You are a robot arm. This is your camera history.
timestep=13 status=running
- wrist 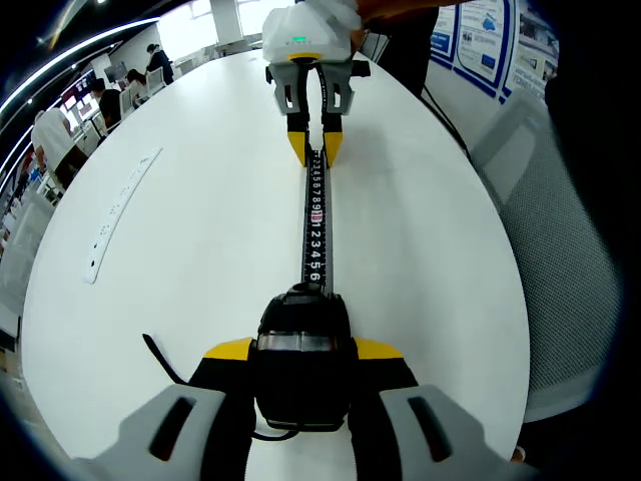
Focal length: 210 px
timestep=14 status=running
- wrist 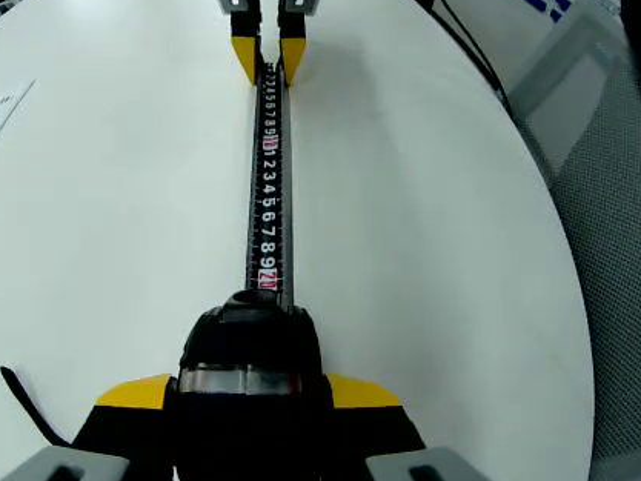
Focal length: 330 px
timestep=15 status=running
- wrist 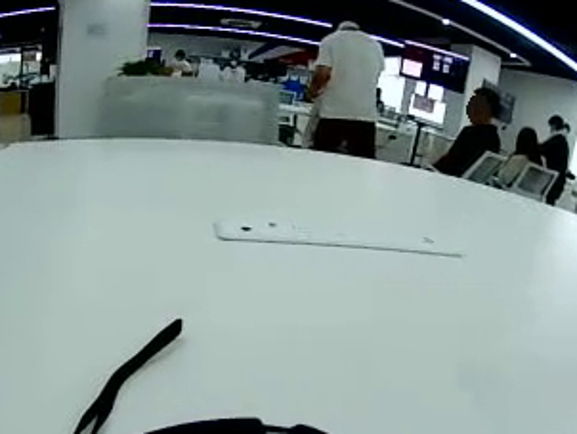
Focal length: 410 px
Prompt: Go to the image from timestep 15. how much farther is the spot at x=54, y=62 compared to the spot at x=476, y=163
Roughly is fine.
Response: 197 cm

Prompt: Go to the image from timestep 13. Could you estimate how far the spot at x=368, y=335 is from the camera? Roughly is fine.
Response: 15 cm

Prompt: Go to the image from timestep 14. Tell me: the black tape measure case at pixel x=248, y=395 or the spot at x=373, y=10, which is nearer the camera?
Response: the black tape measure case at pixel x=248, y=395

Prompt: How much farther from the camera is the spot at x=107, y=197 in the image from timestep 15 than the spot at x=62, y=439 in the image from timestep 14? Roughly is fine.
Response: 34 cm

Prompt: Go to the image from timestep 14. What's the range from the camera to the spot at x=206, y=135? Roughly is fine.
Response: 22 cm

